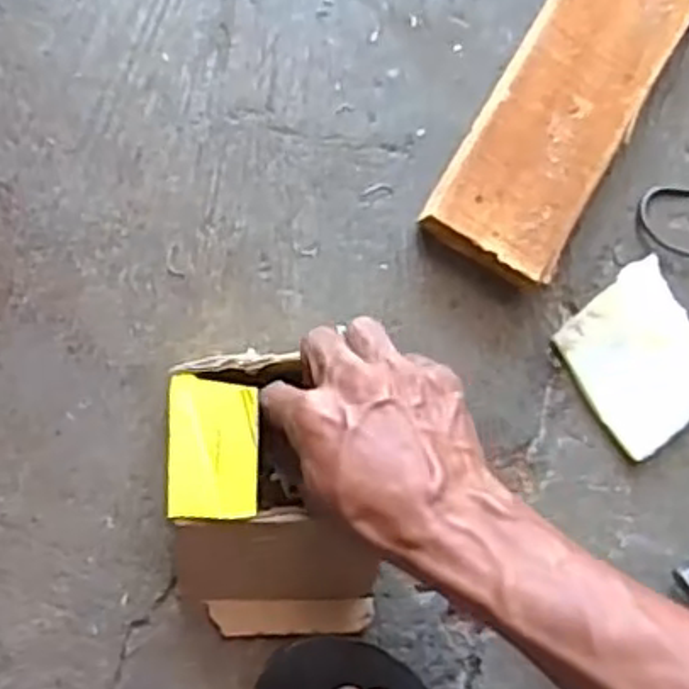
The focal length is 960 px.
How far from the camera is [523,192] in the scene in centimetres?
55.7

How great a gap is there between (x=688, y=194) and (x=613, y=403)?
139 mm

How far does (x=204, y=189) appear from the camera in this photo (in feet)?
1.837

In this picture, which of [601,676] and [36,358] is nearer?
[601,676]

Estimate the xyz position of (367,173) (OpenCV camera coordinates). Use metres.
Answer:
(0.013, -0.101, 0.578)

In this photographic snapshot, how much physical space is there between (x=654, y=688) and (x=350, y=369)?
0.188 meters

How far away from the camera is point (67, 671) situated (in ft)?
1.721

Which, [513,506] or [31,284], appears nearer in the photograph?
[513,506]

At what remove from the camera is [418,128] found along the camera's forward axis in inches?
22.94

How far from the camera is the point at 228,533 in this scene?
0.536 m

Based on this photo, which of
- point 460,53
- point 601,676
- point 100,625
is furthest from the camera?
point 460,53

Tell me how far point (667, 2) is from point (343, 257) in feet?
0.797

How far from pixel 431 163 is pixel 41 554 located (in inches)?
12.61

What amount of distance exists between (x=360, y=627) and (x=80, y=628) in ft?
0.518

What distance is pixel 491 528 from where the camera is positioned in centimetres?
41.7

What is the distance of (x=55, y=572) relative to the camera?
0.529 m

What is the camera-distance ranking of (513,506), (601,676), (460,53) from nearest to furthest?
1. (601,676)
2. (513,506)
3. (460,53)

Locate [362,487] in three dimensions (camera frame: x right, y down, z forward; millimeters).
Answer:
(8, 64, 430)

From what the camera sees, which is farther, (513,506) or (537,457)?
(537,457)

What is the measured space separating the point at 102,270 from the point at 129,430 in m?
0.092

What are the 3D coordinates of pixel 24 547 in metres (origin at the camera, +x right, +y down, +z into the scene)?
(-0.179, 0.113, 0.527)

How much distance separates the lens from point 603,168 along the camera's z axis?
1.856 feet

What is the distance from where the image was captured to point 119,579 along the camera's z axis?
0.535m
